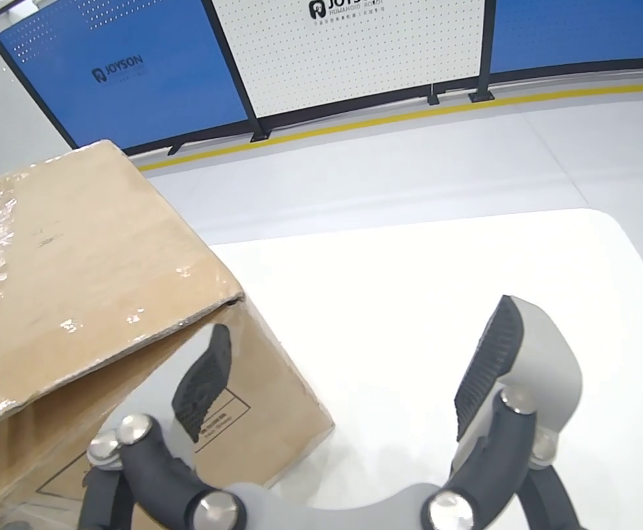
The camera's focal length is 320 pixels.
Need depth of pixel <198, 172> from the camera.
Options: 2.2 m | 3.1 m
2.2 m
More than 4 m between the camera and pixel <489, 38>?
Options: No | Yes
No
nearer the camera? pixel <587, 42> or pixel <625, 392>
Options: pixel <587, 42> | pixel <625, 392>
pixel <625, 392>
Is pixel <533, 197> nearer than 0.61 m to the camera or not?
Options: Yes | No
No
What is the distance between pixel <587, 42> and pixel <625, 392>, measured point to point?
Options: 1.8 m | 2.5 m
2.5 m
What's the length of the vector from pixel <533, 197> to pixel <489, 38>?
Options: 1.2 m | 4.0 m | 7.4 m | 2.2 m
1.2 m
